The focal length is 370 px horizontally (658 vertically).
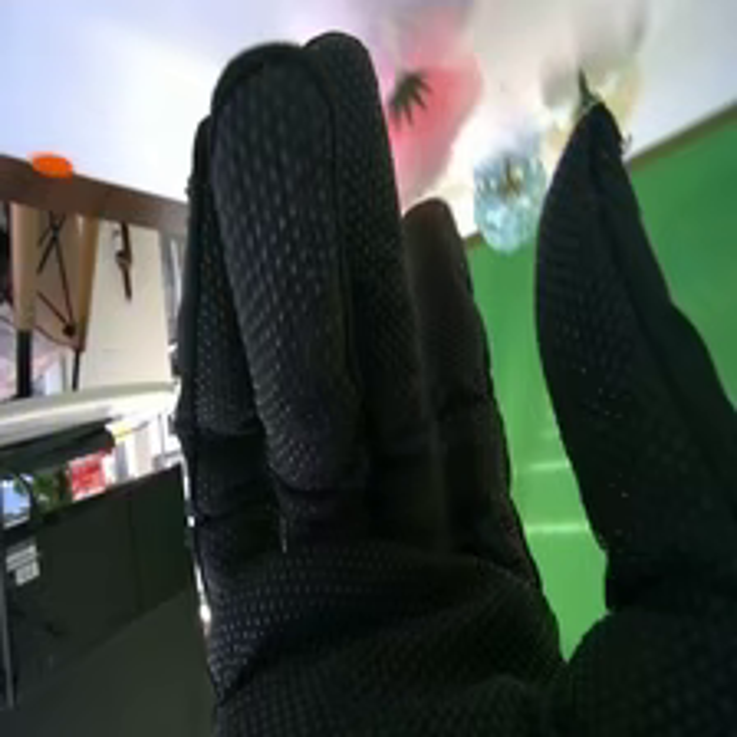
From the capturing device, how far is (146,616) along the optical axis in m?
0.736

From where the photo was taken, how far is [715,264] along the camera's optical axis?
0.899 meters

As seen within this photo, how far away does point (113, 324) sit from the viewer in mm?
1861

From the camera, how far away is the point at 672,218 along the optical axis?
94.2cm

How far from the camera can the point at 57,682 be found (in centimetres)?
62.9

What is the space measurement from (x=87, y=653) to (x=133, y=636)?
0.072m

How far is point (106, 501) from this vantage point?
0.708 m

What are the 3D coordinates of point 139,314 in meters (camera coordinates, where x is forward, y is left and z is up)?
(1.964, 1.236, 0.155)

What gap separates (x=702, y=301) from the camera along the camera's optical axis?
2.997 feet

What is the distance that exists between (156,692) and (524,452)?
105.6 cm

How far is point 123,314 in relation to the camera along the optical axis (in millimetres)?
1899

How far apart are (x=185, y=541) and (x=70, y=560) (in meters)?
0.202

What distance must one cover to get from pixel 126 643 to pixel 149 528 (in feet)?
0.407

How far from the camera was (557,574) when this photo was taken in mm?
1159

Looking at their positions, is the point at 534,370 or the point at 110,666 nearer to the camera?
the point at 110,666

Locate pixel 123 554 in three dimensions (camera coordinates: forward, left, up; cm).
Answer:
(71.8, 48.5, -20.6)

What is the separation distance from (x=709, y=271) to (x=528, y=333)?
17.23 inches

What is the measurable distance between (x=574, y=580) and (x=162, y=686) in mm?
1112

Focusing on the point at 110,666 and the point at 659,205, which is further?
the point at 659,205

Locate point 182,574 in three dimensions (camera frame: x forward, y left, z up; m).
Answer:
(0.797, 0.409, -0.253)
